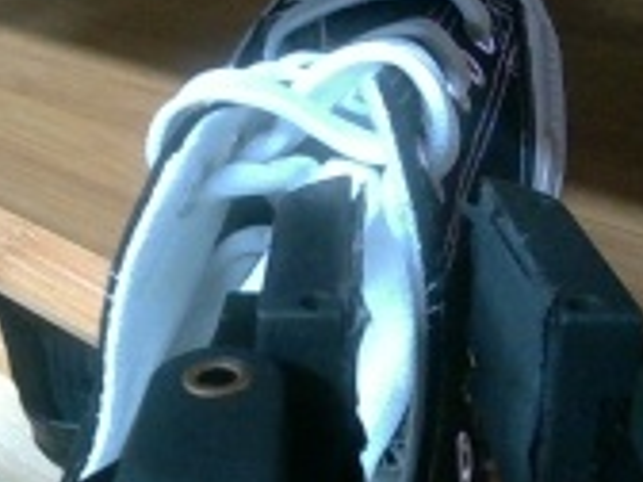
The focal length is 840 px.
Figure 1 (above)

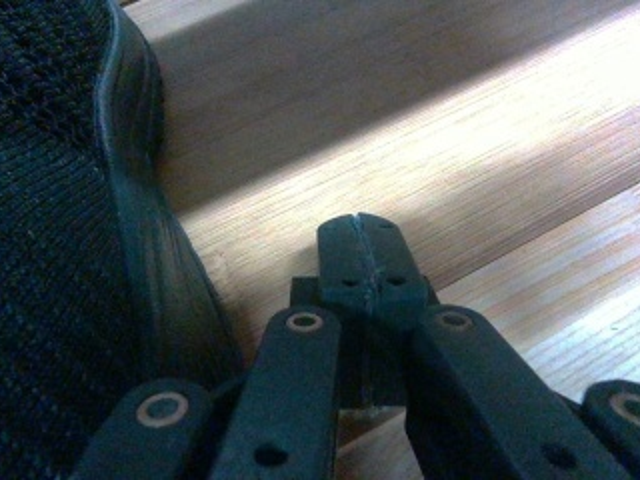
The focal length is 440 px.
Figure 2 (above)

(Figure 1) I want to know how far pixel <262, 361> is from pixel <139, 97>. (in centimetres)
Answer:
~21.1cm
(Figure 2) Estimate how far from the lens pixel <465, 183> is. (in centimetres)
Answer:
~12.7cm
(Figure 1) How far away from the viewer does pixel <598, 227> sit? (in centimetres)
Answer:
~19.3cm
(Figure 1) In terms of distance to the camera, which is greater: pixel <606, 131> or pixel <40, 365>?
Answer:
pixel <40, 365>
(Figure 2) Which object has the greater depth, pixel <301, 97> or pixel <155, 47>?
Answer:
pixel <155, 47>
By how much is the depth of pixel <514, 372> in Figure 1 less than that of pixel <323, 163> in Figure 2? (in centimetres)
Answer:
5.3cm
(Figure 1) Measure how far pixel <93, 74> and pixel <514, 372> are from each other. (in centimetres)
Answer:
~23.5cm
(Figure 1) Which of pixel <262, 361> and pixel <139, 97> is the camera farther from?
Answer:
pixel <139, 97>
